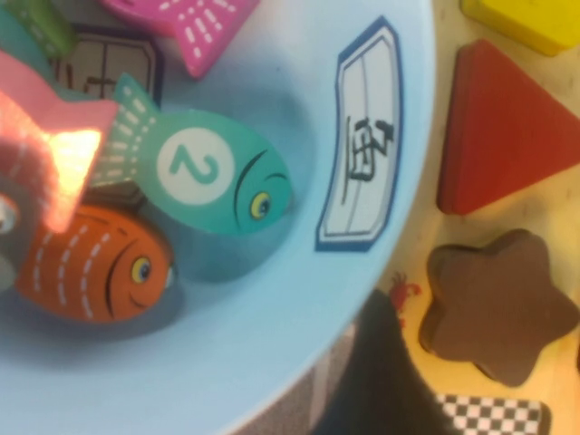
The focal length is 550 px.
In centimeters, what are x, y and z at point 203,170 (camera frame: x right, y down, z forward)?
(-1.6, -1.0, 10.7)

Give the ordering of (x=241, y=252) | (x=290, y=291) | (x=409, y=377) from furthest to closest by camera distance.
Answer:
(x=241, y=252) > (x=290, y=291) > (x=409, y=377)

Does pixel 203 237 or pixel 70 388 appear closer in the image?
pixel 70 388

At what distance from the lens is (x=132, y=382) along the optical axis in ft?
0.33

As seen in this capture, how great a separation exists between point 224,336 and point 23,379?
37 mm

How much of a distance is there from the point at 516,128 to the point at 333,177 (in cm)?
4.2

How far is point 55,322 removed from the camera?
0.377ft

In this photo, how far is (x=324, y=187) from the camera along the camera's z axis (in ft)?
0.35

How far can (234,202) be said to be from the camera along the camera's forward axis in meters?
0.11

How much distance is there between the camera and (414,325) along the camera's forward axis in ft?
0.41

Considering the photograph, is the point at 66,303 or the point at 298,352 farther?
the point at 66,303

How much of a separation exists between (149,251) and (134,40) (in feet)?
0.15

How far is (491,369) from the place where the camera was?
12.0cm

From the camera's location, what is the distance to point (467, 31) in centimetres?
11.8

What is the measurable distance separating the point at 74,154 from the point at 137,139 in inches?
0.68

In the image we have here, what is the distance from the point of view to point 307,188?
11.5 cm

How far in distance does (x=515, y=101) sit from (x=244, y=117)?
5.7cm

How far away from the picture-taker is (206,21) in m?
0.10

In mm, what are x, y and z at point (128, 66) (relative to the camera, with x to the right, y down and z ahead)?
(-32, -33, 116)

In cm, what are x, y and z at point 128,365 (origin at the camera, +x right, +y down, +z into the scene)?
(-3.0, 2.7, 10.5)

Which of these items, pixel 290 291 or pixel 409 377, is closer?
pixel 409 377

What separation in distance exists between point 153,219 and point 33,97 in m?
0.04

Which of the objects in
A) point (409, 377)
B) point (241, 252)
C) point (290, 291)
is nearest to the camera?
point (409, 377)
